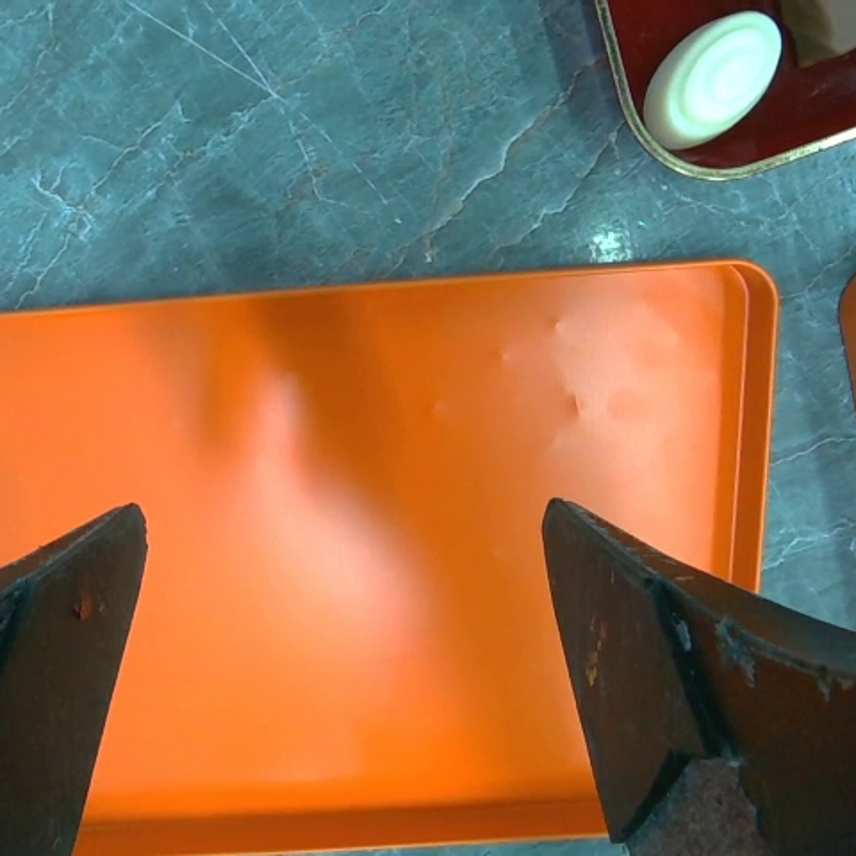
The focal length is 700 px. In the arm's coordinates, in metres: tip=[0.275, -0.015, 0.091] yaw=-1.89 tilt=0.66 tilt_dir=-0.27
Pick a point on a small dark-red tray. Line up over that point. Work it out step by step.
Small dark-red tray: pixel (849, 97)
Spot straight below the gripper: (356, 434)
Gap right in the image ~ 0.141 m
Gap up in the image ~ 0.099 m
Image right, in the arm's axes = (cos(yaw), sin(yaw)) = (cos(-1.89), sin(-1.89)) = (-0.314, -0.949)
Image up, in the arm's axes = (-sin(yaw), cos(yaw)) = (0.949, -0.314)
Move = gap right * image right + gap up * image up = 0.141 * (-0.314, -0.949) + 0.099 * (0.949, -0.314) = (0.050, -0.165) m
Goal = tip + move = (0.275, -0.015) + (0.050, -0.165) = (0.325, -0.180) m
Length of the move = sqrt(0.050**2 + (-0.165)**2) = 0.172 m
Already lined up (within 0.02 m)? 0.172 >= 0.02, so no
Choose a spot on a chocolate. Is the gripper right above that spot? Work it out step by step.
Chocolate: pixel (830, 27)
Spot straight below the gripper: (356, 434)
Gap right in the image ~ 0.124 m
Gap up in the image ~ 0.113 m
Image right, in the arm's axes = (cos(yaw), sin(yaw)) = (cos(-1.89), sin(-1.89)) = (-0.314, -0.949)
Image up, in the arm's axes = (-sin(yaw), cos(yaw)) = (0.949, -0.314)
Move = gap right * image right + gap up * image up = 0.124 * (-0.314, -0.949) + 0.113 * (0.949, -0.314) = (0.068, -0.153) m
Goal = tip + move = (0.275, -0.015) + (0.068, -0.153) = (0.343, -0.168) m
Length of the move = sqrt(0.068**2 + (-0.153)**2) = 0.167 m
Lined up (within 0.02 m)? 0.167 >= 0.02, so no
